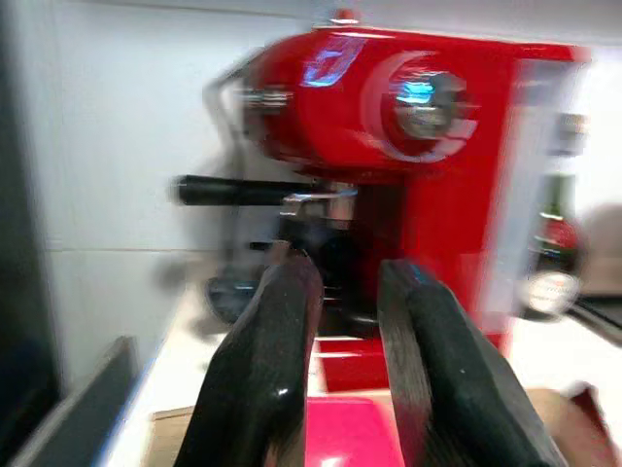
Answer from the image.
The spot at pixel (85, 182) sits 18 inches from the camera.
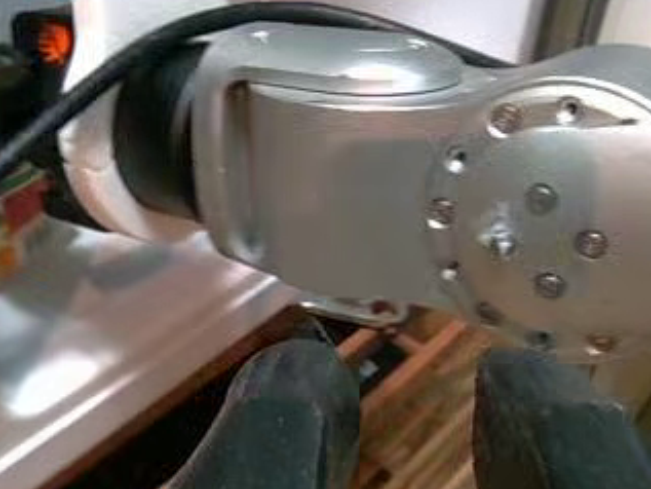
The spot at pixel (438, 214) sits 6 inches from the camera.
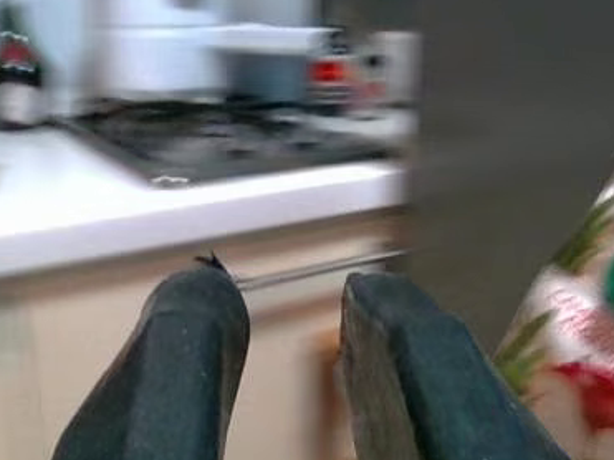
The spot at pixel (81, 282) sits 22 inches from the camera.
